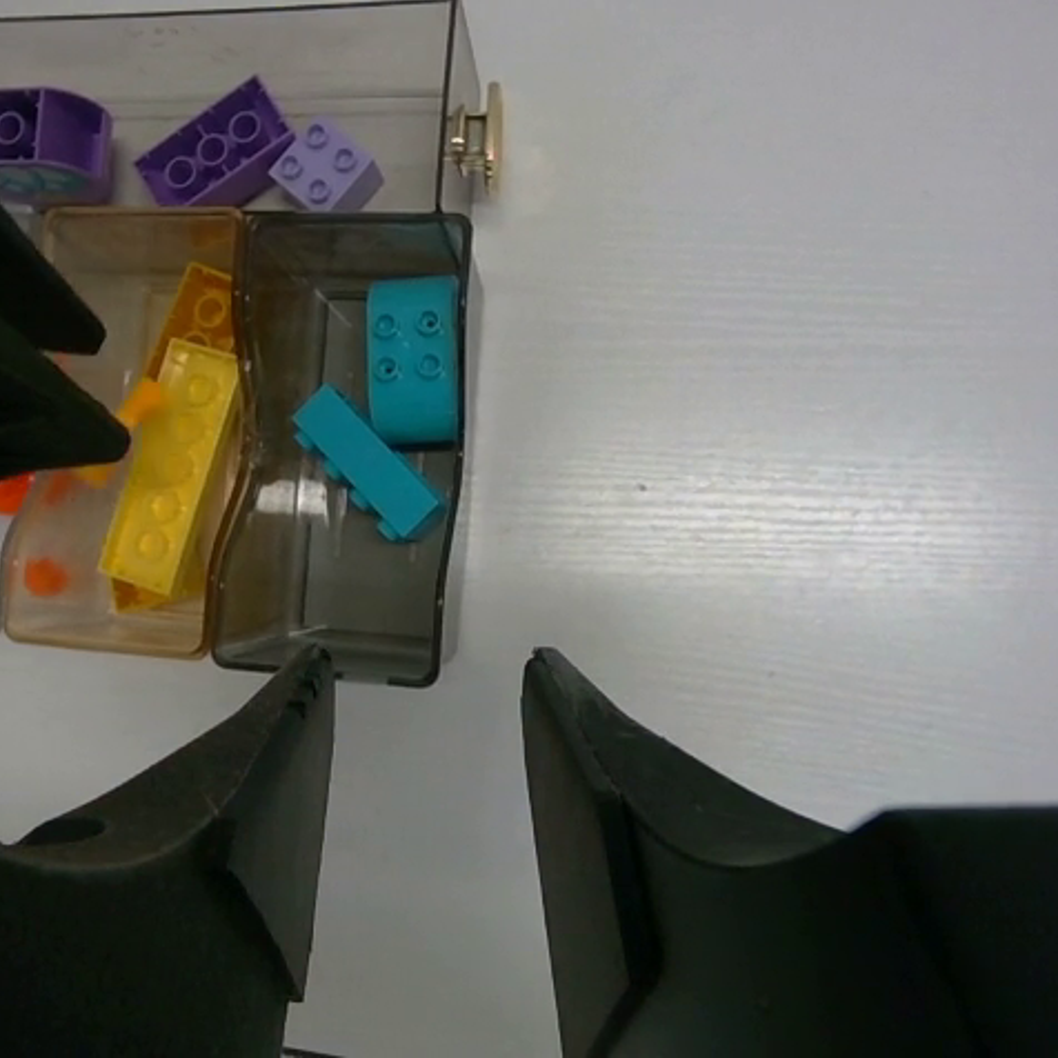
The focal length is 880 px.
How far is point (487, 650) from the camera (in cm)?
34.6
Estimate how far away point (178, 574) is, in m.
0.332
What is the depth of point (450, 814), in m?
0.346
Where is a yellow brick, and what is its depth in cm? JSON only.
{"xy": [176, 458], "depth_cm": 33.8}
